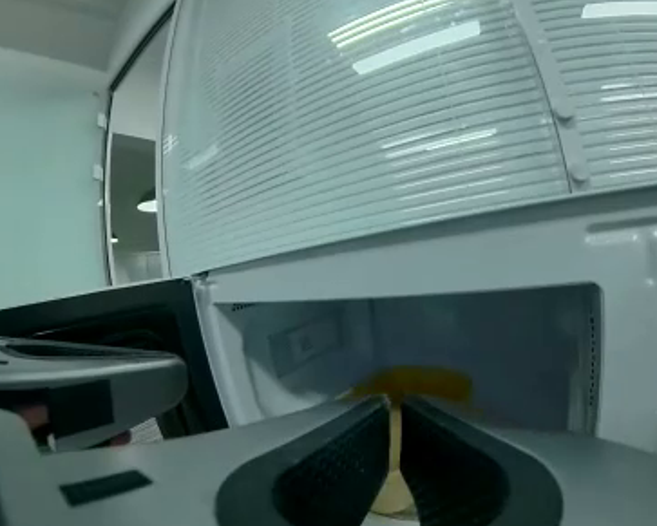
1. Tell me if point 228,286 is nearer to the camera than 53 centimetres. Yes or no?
Yes.
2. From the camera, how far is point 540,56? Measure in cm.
27.8 centimetres.
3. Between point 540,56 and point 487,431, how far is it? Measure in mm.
512 millimetres.
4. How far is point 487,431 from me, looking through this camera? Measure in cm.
6.4 centimetres.
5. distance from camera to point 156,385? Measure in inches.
5.2 inches.
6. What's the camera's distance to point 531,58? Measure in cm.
29.2 centimetres.
